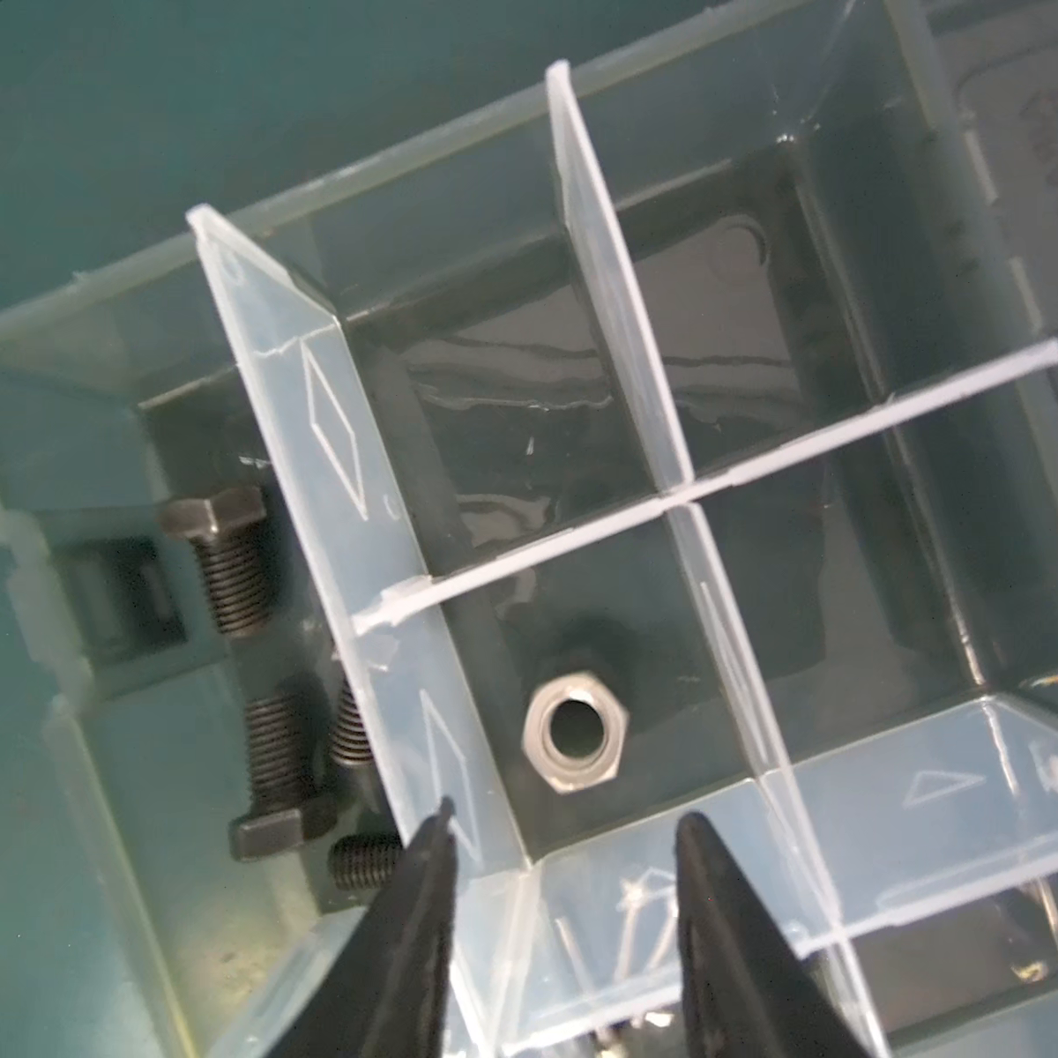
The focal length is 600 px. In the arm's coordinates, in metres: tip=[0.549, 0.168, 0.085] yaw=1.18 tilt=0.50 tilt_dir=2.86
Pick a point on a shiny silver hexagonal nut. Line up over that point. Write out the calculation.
Shiny silver hexagonal nut: pixel (572, 699)
Going straight down, the gripper lands at: (561, 728)
Error right in the image ≈ 0.002 m
Error up in the image ≈ 0.007 m
Image right, in the arm's axes = (cos(yaw), sin(yaw)) = (cos(1.18), sin(1.18)) = (0.381, 0.925)
Image up, in the arm's axes = (-sin(yaw), cos(yaw)) = (-0.925, 0.381)
Move = error right * image right + error up * image up = 0.002 * (0.381, 0.925) + 0.007 * (-0.925, 0.381) = (-0.006, 0.005) m
Goal = tip + move = (0.549, 0.168) + (-0.006, 0.005) = (0.543, 0.173) m
Length of the move = sqrt((-0.006)^2 + 0.005^2) = 0.008 m
Lined up already (within 0.02 m)? 0.008 < 0.02, so yes
